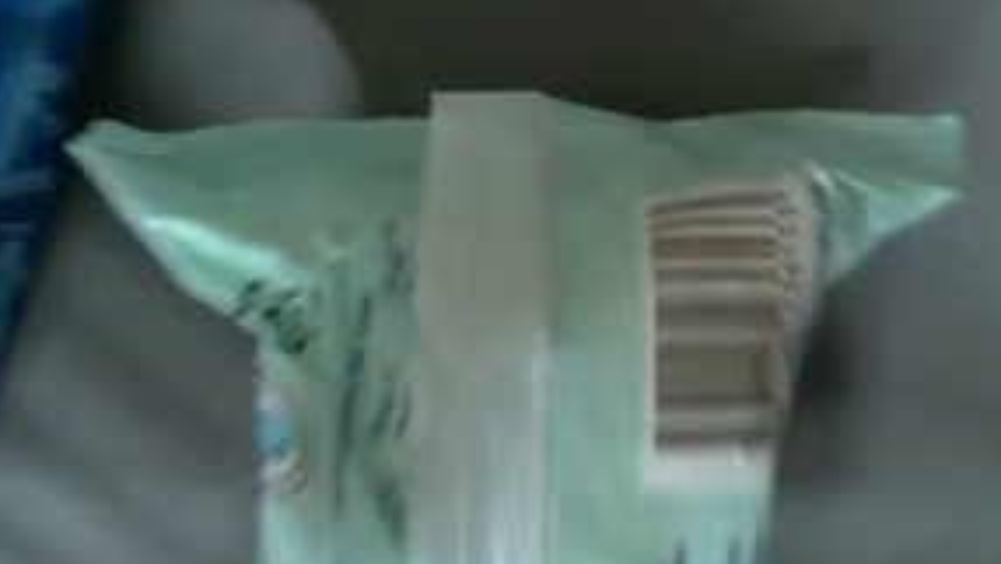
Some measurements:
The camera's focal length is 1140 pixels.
Would the barcode at pixel (733, 232) need to be nudged right or left to be horizontally centred in the image?
left
Which horizontal direction in the frame leads the packet at pixel (523, 274) to the barcode at pixel (733, 232)?
right
